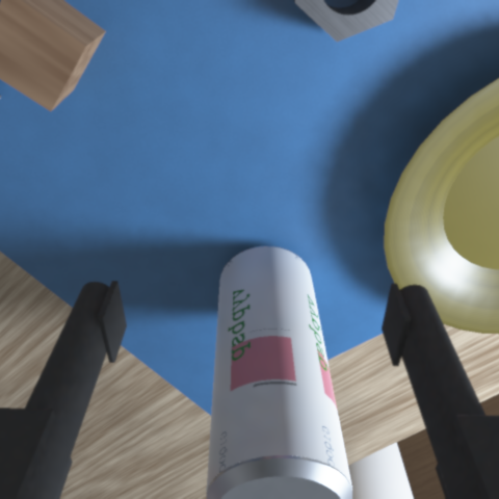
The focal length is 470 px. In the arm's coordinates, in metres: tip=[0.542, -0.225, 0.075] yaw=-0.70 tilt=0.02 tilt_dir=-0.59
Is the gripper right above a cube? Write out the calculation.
Cube: pixel (40, 48)
Going straight down, the gripper lands at: (249, 156)
Error right in the image ≈ -0.080 m
Error up in the image ≈ 0.057 m
Image right, in the arm's axes = (cos(yaw), sin(yaw)) = (cos(-0.70), sin(-0.70)) = (0.765, -0.644)
Image up, in the arm's axes = (-sin(yaw), cos(yaw)) = (0.644, 0.765)
Move = error right · image right + error up · image up = -0.080 · (0.765, -0.644) + 0.057 · (0.644, 0.765) = (-0.024, 0.095) m
Target = tip + move = (0.542, -0.225) + (-0.024, 0.095) = (0.518, -0.130) m
Length of the move = √((-0.024)² + 0.095²) = 0.098 m
Lined up (within 0.02 m)? 0.098 ≥ 0.02, so no
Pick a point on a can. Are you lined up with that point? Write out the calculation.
Can: pixel (272, 387)
Going straight down, the gripper lands at: (249, 156)
Error right in the image ≈ 0.008 m
Error up in the image ≈ -0.051 m
Image right, in the arm's axes = (cos(yaw), sin(yaw)) = (cos(-0.70), sin(-0.70)) = (0.765, -0.644)
Image up, in the arm's axes = (-sin(yaw), cos(yaw)) = (0.644, 0.765)
Move = error right · image right + error up · image up = 0.008 · (0.765, -0.644) + (-0.051) · (0.644, 0.765) = (-0.027, -0.044) m
Target = tip + move = (0.542, -0.225) + (-0.027, -0.044) = (0.515, -0.269) m
Length of the move = √((-0.027)² + (-0.044)²) = 0.052 m
Lined up (within 0.02 m)? 0.052 ≥ 0.02, so no
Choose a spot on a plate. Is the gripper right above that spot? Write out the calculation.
Plate: pixel (495, 206)
Going straight down, the gripper lands at: (249, 156)
Error right in the image ≈ 0.128 m
Error up in the image ≈ -0.027 m
Image right, in the arm's axes = (cos(yaw), sin(yaw)) = (cos(-0.70), sin(-0.70)) = (0.765, -0.644)
Image up, in the arm's axes = (-sin(yaw), cos(yaw)) = (0.644, 0.765)
Move = error right · image right + error up · image up = 0.128 · (0.765, -0.644) + (-0.027) · (0.644, 0.765) = (0.081, -0.103) m
Target = tip + move = (0.542, -0.225) + (0.081, -0.103) = (0.623, -0.328) m
Length of the move = √(0.081² + (-0.103)²) = 0.131 m
Lined up (within 0.02 m)? 0.131 ≥ 0.02, so no
